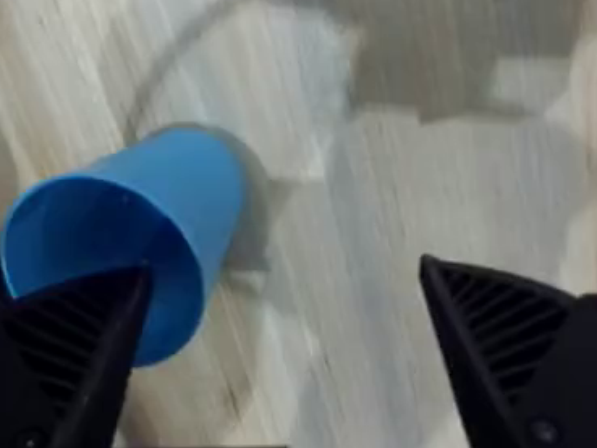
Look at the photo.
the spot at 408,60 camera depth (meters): 0.256
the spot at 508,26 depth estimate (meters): 0.245
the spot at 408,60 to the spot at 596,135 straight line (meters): 0.085
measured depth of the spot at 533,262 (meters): 0.281
